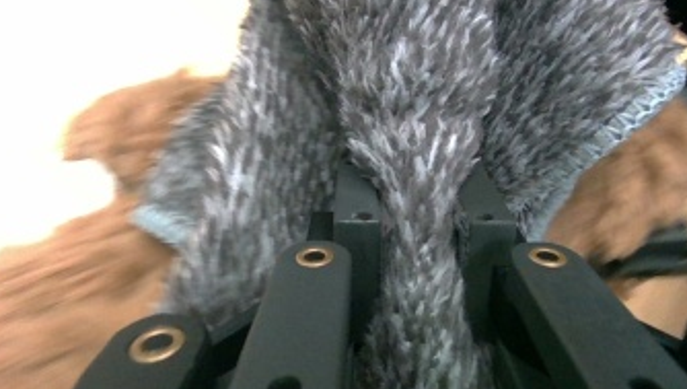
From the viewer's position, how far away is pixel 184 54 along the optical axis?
0.846 feet

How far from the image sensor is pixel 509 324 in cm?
7.6

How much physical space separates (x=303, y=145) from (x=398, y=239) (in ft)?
0.11

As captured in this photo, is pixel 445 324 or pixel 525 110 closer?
pixel 445 324

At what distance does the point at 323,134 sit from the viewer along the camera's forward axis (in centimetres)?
10.5

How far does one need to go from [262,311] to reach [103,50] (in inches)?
9.57

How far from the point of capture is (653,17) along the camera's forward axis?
94 millimetres

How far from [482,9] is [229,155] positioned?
0.06m

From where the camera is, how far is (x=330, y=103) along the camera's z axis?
0.10 m

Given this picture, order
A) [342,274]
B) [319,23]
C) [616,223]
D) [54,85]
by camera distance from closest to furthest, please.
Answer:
[342,274] → [319,23] → [616,223] → [54,85]

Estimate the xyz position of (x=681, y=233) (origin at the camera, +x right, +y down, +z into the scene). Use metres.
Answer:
(0.117, 0.014, 0.145)

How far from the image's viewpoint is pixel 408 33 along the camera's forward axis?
8.8 cm

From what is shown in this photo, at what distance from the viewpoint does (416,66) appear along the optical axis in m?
0.09

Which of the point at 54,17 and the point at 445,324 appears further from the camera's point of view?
the point at 54,17

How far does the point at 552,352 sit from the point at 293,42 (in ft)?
0.27

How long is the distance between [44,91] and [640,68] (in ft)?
0.85

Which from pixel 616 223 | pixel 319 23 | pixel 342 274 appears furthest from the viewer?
pixel 616 223

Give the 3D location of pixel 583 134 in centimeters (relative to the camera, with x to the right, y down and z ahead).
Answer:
(5.6, -1.4, 9.9)

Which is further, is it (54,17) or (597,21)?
(54,17)

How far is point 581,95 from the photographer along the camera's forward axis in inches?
3.88

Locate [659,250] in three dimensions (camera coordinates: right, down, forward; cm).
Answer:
(10.9, 1.9, 14.5)

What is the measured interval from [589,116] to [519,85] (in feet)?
0.07

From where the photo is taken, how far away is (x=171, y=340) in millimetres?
65
